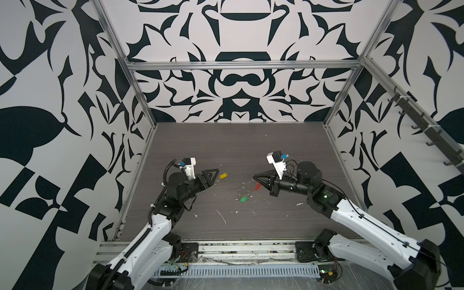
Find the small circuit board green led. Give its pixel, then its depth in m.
(328, 273), 0.711 m
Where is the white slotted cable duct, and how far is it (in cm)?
(279, 271), 71.4 cm
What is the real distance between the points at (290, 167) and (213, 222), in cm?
46.1
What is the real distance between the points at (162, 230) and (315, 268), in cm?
61.0
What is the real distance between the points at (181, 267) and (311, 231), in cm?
56.2
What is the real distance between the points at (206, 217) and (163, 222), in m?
0.33
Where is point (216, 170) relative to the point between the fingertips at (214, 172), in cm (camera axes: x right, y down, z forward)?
1.0, -1.5, -3.6
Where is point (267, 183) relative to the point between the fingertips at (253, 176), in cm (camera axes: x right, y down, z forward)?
4.8, 2.3, -1.2
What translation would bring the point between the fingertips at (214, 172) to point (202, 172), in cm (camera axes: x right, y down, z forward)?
-4.0, -1.3, -7.8
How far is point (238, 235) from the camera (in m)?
0.80
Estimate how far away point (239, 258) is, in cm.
74.1
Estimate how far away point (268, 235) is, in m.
0.79
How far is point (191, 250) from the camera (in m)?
0.75
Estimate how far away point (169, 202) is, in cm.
64.2
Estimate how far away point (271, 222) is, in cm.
83.5
